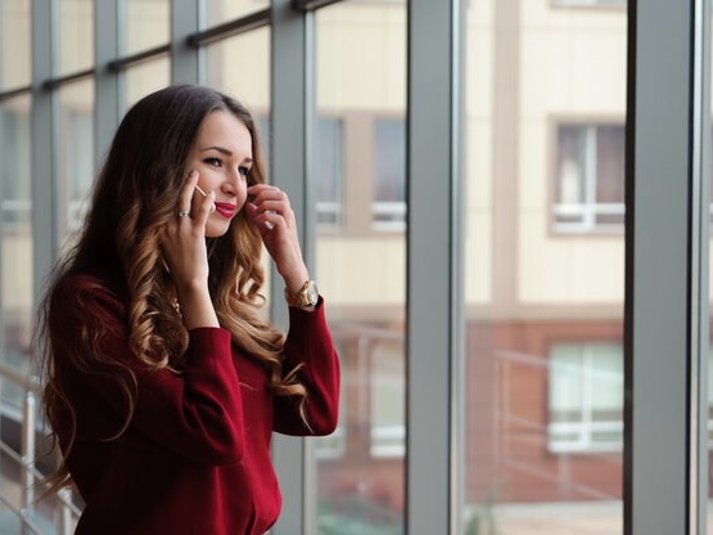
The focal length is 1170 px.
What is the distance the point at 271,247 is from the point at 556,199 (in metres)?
11.7

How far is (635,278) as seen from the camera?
5.97ft

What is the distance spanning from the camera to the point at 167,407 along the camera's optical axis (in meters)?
1.43

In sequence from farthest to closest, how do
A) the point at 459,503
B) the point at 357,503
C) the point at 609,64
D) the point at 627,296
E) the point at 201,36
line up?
the point at 609,64 > the point at 357,503 > the point at 201,36 > the point at 459,503 > the point at 627,296

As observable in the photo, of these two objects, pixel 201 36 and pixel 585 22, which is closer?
pixel 201 36

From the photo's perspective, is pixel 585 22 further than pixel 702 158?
Yes

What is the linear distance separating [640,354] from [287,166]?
1.77 metres

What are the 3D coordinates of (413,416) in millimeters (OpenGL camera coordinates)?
(132, -347, -2737)

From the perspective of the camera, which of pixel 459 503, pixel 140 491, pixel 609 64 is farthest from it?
pixel 609 64

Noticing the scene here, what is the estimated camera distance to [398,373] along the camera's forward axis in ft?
22.8

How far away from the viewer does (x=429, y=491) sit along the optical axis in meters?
2.76

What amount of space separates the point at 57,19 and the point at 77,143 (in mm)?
657

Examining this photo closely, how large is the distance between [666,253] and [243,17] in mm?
2195

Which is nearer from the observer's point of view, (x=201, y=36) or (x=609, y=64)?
(x=201, y=36)

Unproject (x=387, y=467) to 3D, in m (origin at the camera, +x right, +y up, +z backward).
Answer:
(0.15, -0.94, -5.52)

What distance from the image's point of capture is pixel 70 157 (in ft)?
20.9

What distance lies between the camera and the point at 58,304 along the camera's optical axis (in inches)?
59.1

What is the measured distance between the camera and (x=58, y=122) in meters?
6.40

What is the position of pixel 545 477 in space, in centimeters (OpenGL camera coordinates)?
(196, -218, -1214)

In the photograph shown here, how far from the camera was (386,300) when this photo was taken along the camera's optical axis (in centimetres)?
812

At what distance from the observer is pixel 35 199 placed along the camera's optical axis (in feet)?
21.3

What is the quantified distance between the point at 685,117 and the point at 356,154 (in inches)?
144

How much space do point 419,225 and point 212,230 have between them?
121cm
